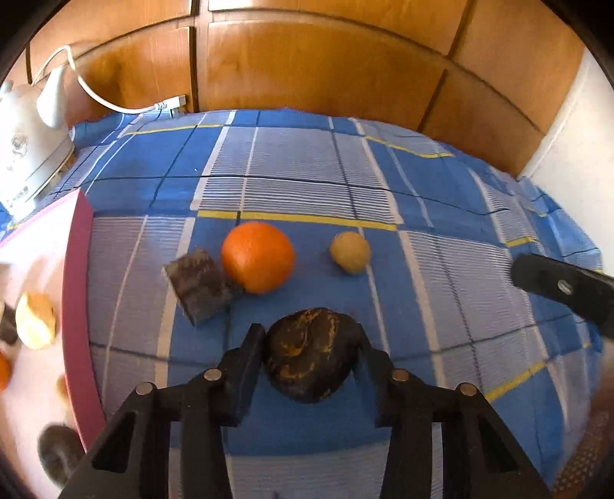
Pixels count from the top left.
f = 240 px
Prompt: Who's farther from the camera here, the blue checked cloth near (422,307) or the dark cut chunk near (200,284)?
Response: the blue checked cloth

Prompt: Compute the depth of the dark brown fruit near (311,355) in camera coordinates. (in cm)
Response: 9.3 cm

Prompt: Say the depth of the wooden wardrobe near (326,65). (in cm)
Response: 25.1 cm

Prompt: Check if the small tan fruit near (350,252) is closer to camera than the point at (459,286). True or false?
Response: true

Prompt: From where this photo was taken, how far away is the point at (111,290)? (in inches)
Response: 4.8 in

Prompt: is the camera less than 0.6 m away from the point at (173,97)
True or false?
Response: true

